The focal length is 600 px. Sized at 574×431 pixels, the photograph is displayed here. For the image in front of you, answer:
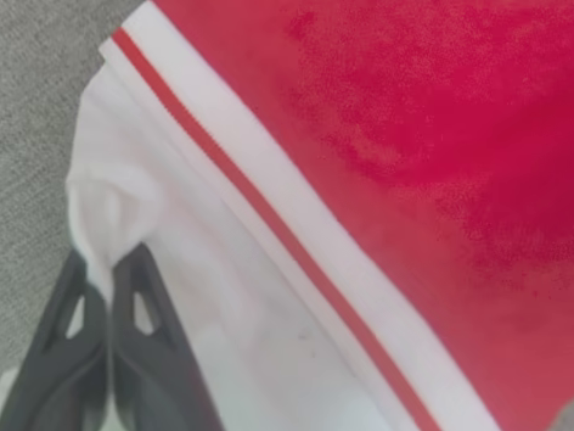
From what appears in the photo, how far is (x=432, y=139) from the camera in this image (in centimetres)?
16.0

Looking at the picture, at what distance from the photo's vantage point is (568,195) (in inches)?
6.61

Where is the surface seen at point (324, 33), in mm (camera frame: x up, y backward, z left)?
(45, -153, -9)

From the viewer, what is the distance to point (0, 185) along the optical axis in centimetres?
14.6

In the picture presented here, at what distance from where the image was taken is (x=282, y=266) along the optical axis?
0.480 feet

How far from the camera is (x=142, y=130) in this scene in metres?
0.140

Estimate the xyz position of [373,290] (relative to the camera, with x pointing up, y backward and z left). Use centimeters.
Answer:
(-1.8, -15.0, -2.0)

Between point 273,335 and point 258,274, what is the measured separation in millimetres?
15

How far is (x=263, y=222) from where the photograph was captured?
14.5 centimetres

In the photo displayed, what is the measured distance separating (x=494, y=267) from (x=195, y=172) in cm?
7.7

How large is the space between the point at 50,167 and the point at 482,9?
0.376ft

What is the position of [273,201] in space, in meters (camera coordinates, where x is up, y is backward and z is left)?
(0.003, -0.146, 0.004)

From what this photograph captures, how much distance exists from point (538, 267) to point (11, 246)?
0.133 meters

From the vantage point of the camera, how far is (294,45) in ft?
0.497

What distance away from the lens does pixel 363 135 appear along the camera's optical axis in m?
0.156

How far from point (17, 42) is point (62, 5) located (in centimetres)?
1.5

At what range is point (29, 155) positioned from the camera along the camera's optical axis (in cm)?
14.7

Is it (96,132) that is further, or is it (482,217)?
(482,217)

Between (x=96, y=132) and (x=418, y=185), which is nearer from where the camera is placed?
(x=96, y=132)

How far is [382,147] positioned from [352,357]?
0.169ft
